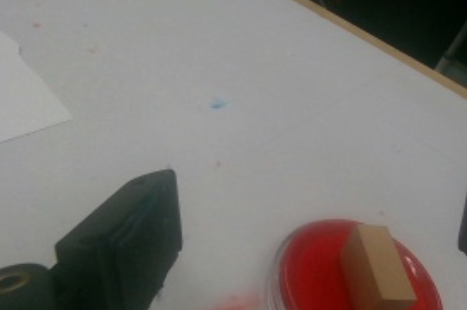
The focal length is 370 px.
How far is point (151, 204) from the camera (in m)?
0.081
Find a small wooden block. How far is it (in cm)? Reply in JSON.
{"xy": [382, 292], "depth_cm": 13.4}
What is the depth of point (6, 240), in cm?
14.4
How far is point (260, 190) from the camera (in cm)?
20.8
